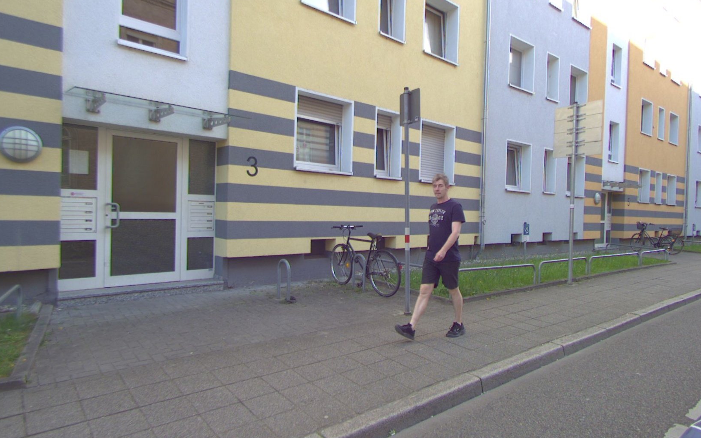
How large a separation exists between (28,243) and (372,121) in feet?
18.8

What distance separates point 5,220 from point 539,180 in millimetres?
12185

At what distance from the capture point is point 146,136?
245 inches

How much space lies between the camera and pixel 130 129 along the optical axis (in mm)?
6074

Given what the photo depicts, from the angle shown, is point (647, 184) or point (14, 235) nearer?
point (14, 235)

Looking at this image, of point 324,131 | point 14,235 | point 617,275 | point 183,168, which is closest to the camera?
point 14,235

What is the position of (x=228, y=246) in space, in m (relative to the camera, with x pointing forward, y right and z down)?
(6.59, -1.87, 0.40)

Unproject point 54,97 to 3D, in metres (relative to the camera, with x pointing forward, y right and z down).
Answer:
(5.14, -3.51, -1.39)

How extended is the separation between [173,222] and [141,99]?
5.72 feet

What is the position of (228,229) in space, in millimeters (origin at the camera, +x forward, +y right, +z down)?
(6581, -1862, 154)

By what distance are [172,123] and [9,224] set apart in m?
2.22

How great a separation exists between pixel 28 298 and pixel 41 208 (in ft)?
3.45

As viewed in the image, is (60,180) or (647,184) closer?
(60,180)

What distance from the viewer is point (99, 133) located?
583cm

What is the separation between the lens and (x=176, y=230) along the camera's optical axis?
6470mm

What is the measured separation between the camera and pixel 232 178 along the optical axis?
659 cm

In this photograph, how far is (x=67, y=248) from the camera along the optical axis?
5.66m

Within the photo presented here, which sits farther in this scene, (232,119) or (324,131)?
(324,131)

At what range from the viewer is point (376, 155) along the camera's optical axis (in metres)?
8.48

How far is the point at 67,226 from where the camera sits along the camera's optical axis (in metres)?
5.66

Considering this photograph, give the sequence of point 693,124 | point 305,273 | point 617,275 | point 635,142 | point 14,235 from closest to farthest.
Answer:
1. point 14,235
2. point 305,273
3. point 617,275
4. point 635,142
5. point 693,124

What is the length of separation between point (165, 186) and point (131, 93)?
132 cm

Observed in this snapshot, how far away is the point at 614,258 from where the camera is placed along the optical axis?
1156 centimetres
